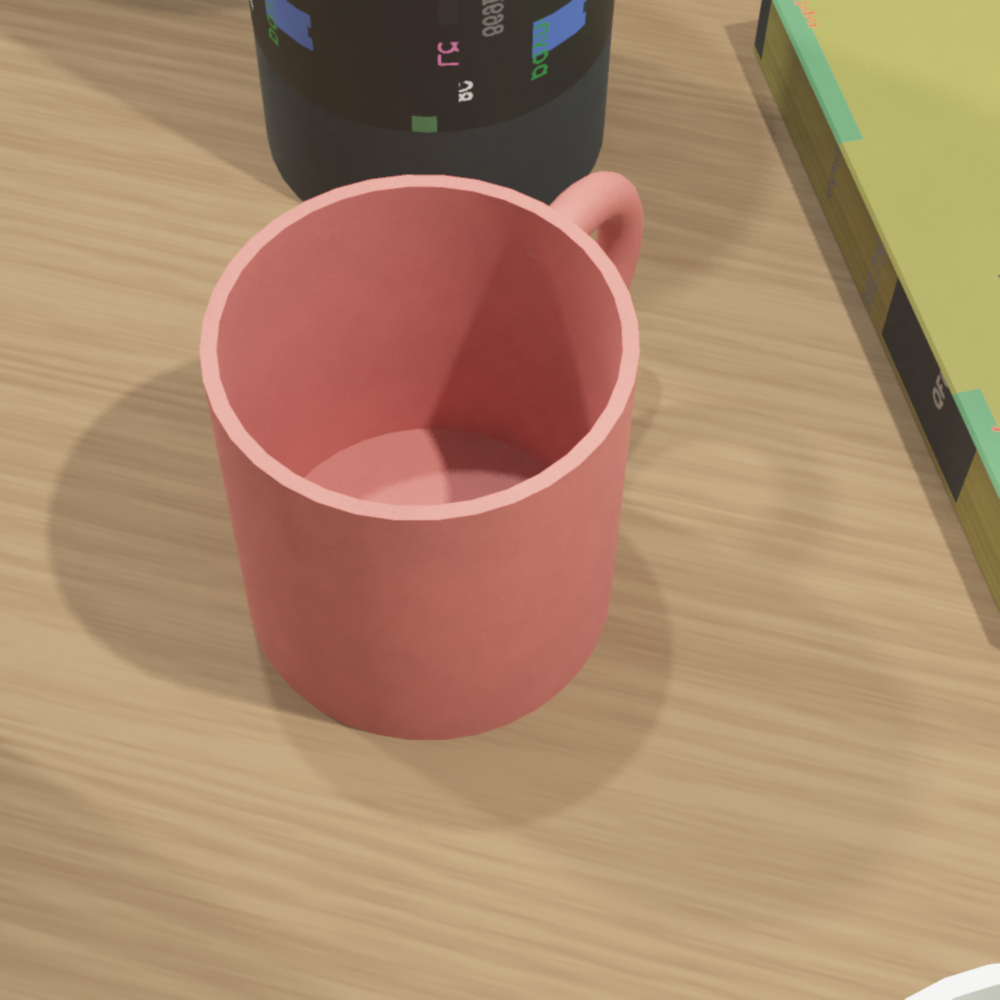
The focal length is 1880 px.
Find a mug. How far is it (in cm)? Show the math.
Position in the image: (428, 405)
Opposite edges: (421, 175), (421, 739)
Span in pixels = 739 − 175 = 564 px
Real span ≈ 11.5 cm
Distance = focal length × real span / span in pixels = 1880 × 11.5 / 564 = 38.3 cm
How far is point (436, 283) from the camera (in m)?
0.387
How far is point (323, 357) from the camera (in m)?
0.396
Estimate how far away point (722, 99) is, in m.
0.495
